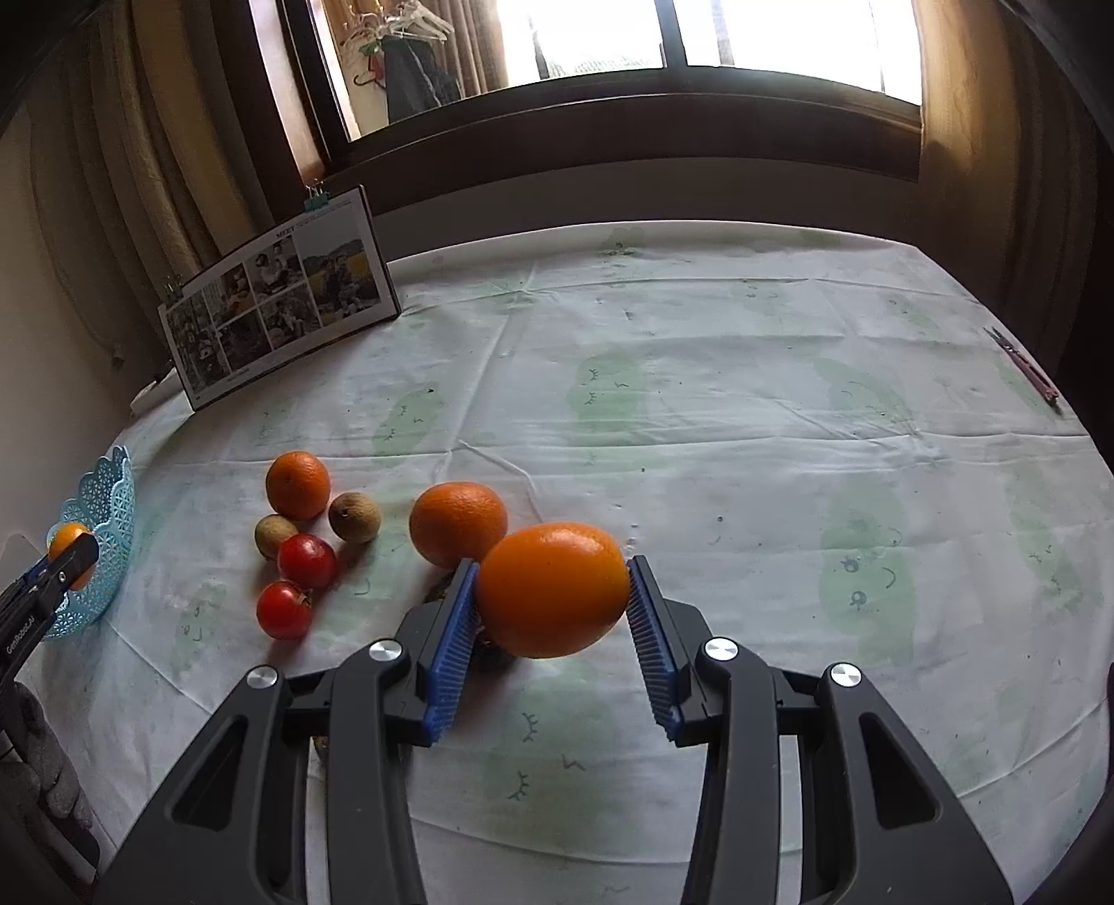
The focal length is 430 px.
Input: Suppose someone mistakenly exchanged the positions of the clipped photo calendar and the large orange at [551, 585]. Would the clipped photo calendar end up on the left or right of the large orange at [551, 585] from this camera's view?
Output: Right
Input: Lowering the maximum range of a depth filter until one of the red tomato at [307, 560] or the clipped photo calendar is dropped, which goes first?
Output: The clipped photo calendar
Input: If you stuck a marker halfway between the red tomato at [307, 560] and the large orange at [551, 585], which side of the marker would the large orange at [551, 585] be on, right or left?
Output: Right
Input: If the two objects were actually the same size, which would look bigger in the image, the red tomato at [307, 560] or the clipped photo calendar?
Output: The red tomato
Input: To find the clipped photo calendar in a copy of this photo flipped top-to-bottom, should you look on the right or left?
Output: Left
